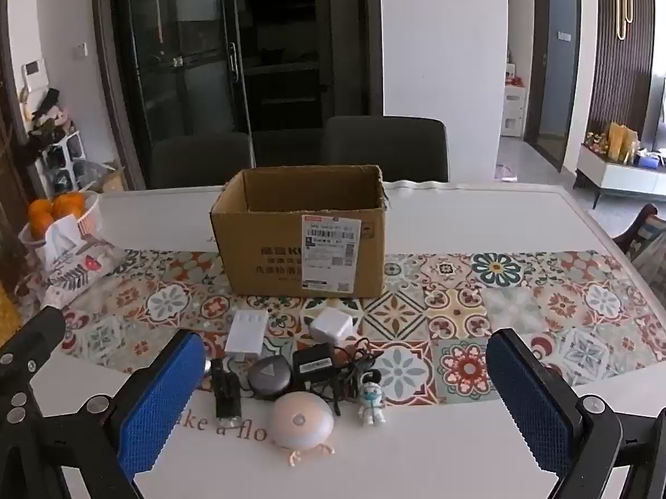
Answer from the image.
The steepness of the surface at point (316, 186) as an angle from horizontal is 87 degrees.
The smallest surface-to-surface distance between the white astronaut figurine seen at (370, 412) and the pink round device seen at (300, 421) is 31 mm.
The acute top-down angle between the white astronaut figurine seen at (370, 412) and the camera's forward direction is 6 degrees.
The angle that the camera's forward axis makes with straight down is 54 degrees.
